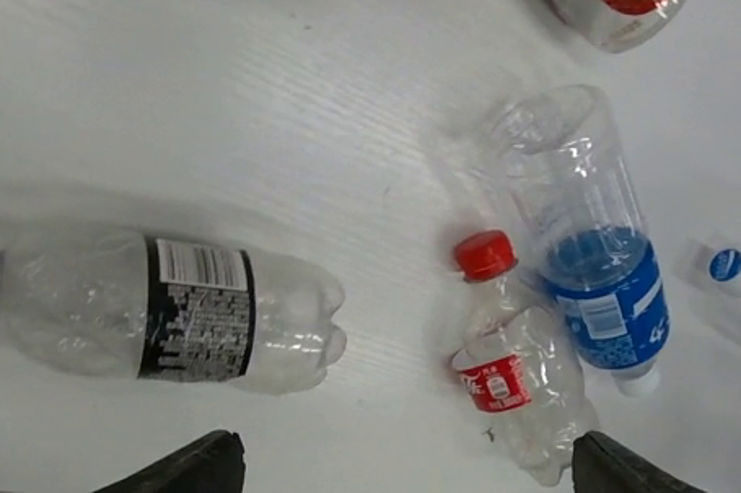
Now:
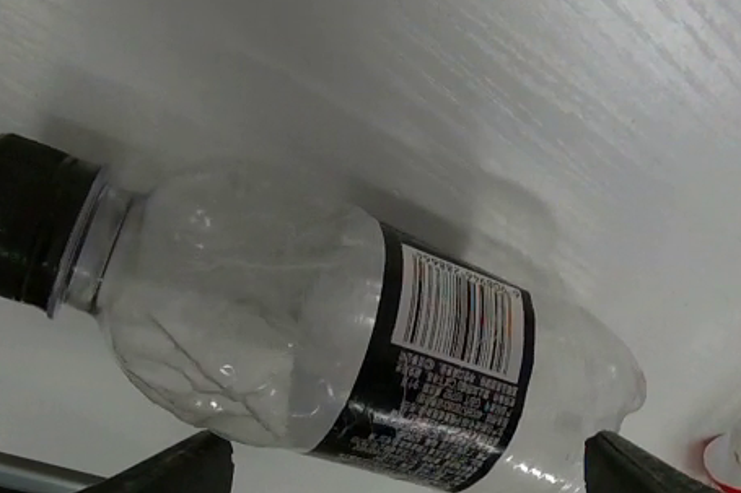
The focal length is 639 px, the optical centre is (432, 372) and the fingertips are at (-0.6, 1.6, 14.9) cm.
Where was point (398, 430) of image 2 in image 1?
[184, 330]
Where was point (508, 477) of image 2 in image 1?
[265, 354]
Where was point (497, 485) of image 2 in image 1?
[261, 362]
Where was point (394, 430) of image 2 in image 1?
[182, 330]
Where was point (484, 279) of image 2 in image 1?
[212, 246]
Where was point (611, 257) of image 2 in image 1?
[311, 234]
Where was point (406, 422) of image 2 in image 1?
[186, 324]
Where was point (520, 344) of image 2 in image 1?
[242, 272]
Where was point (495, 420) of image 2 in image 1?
[241, 312]
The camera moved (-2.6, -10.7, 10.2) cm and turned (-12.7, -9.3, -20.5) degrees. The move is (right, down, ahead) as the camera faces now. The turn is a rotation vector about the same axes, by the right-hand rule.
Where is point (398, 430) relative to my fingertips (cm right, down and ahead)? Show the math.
In image 1: (184, 330)
Lens distortion: small
Corrected for the turn = (184, 330) rotated by (12.7, 9.3, 20.5) degrees = (341, 123)
Shift in y = 123 − 430 = -307 px
Pixels from centre = 123 − 372 = -249 px
Depth = (focal length × move down − pixels from centre × move ahead) ÷ shift = (639 × (-10.7) − (-249) × 10.2) ÷ (-307) = (-6837.3 − (-2539.8)) ÷ (-307) = -4297.5 ÷ (-307) = 14.0 cm
Right of the camera = (x − centre x) × depth ÷ focal length = (398 − 432) × 14.0 ÷ 639 = -0.7 cm
Down from the camera = (y − centre y) × depth ÷ focal length = (430 − 372) × 14.0 ÷ 639 = 1.3 cm
From the fingertips = (right, down, depth) − fingertips = (-0.7, 1.3, 14.0) − (-0.6, 1.6, 14.9) = (-0.1, -0.3, -0.9) cm
Between the fingers? yes
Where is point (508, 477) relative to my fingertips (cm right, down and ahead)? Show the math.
In image 1: (265, 354)
Lens distortion: small
Corrected for the turn = (265, 354) rotated by (12.7, 9.3, 20.5) degrees = (408, 174)
Shift in y = 174 − 477 = -303 px
Pixels from centre = 174 − 372 = -198 px
Depth = (focal length × move down − pixels from centre × move ahead) ÷ shift = (639 × (-10.7) − (-198) × 10.2) ÷ (-303) = (-6837.3 − (-2019.6)) ÷ (-303) = -4817.7 ÷ (-303) = 15.9 cm
Right of the camera = (x − centre x) × depth ÷ focal length = (508 − 432) × 15.9 ÷ 639 = 1.9 cm
Down from the camera = (y − centre y) × depth ÷ focal length = (477 − 372) × 15.9 ÷ 639 = 2.6 cm
From the fingertips = (right, down, depth) − fingertips = (1.9, 2.6, 15.9) − (-0.6, 1.6, 14.9) = (2.5, 1.0, 1.0) cm
Between the fingers? maybe
